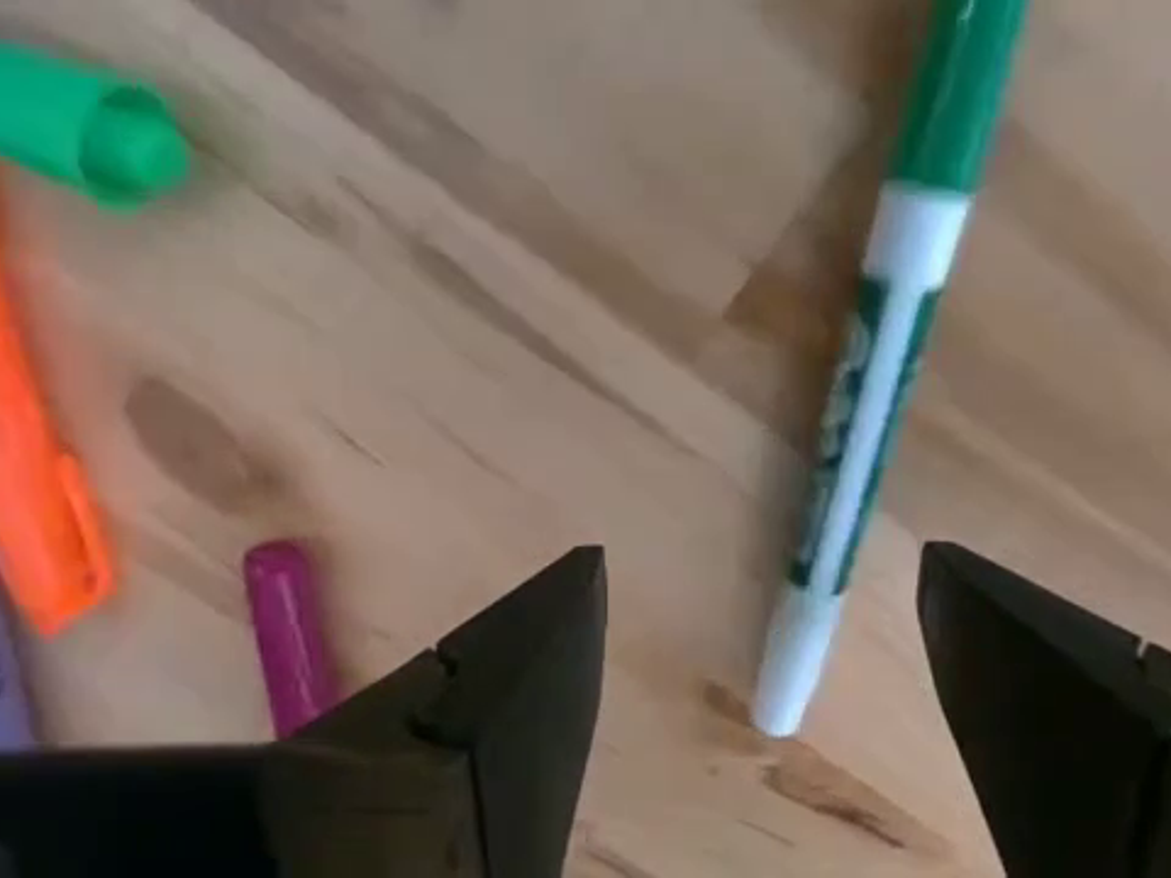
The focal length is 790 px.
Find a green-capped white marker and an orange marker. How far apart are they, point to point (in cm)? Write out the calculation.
Green-capped white marker: at (864, 418), depth: about 11.0 cm
Orange marker: at (13, 418), depth: about 13.0 cm
Offset in the image plane: about 13.7 cm
Depth offset = 13.0 - 11.0 = 2.0 cm
Distance = sqrt(offset in the image plane^2 + depth offset^2) = sqrt(13.7^2 + 2.0^2) = 13.8 cm
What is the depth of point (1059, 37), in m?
0.098
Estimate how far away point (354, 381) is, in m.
0.129
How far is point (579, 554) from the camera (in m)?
0.103
